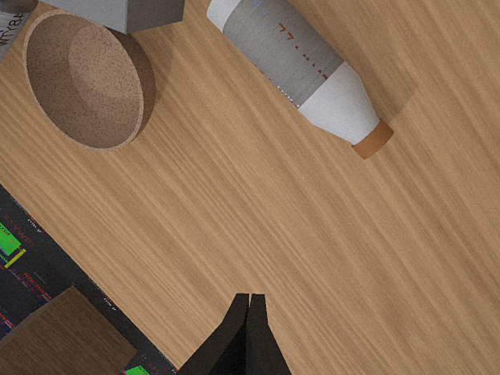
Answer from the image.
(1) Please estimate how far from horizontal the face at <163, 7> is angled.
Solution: 90 deg
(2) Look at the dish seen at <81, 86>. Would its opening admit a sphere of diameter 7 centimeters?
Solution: yes
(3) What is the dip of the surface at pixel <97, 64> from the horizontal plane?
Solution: 0 deg
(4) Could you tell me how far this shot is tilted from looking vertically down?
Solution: 35 deg
